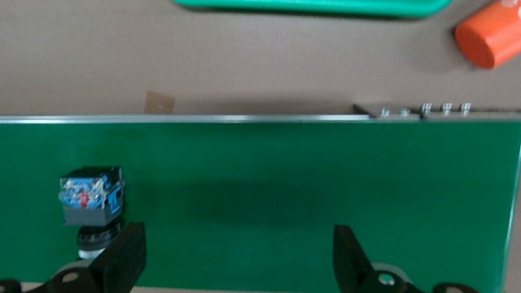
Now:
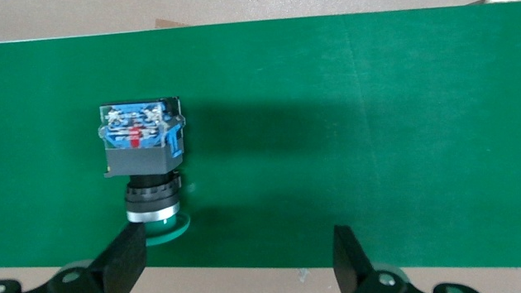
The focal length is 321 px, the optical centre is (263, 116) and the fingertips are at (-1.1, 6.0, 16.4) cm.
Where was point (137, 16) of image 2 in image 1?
[132, 88]
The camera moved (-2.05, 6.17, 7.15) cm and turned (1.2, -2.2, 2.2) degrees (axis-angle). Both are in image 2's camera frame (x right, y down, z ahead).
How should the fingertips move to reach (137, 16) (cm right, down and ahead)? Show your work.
In image 1: (132, 88)
Lens distortion: small
Without the rotation = (132, 88) rotated by (-1.2, 2.2, -2.2) degrees = (146, 100)
Shift in y = 100 - 16 = 84 px
Pixels from centre = 100 - 116 = -16 px
Depth = (focal length · move down - pixels from centre · move ahead) / shift = (321 · 6.17 - (-16) · 7.15) / 84 = (1980.57 - (-114.4)) / 84 = 2094.97 / 84 = 24.9 cm
Right of the camera = (x - centre x) · depth / focal length = (137 - 263) · 24.9 / 321 = -9.8 cm
Down from the camera = (y - centre y) · depth / focal length = (16 - 116) · 24.9 / 321 = -7.8 cm
From the fingertips = (right, down, depth) - fingertips = (-9.8, -7.8, 24.9) - (-1.1, 6.0, 16.4) = (-8.7, -13.8, 8.5) cm
Is that point where the fingertips would close? no
